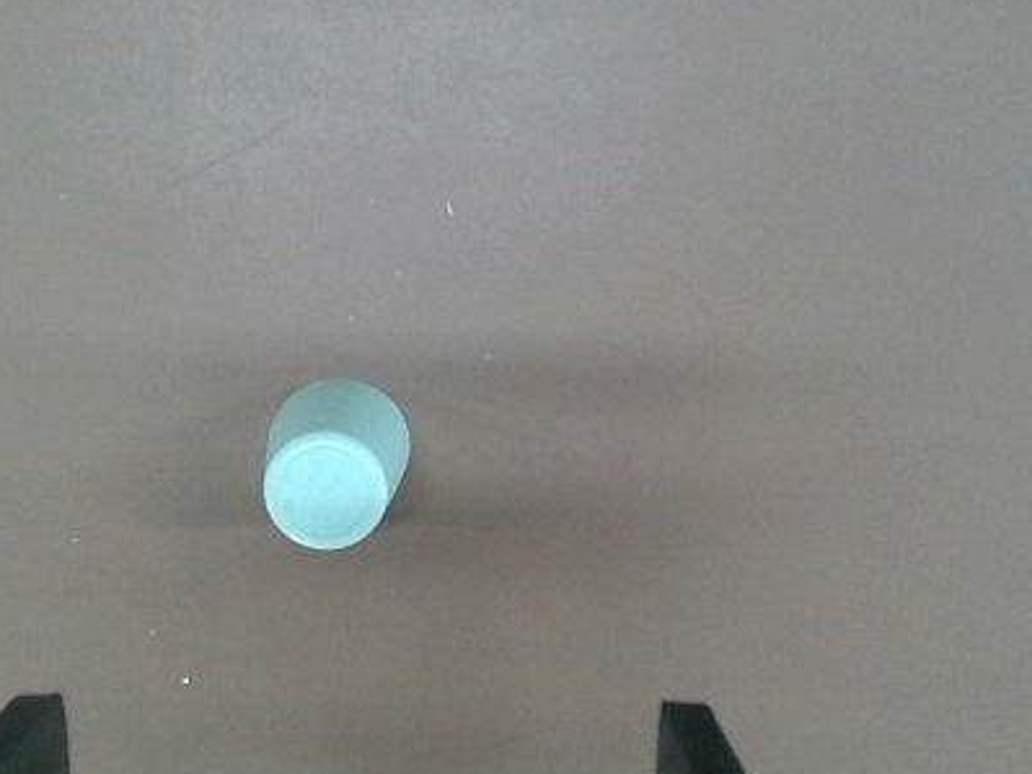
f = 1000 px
> Can you tell whether the mint cup is broader than 3 cm?
yes
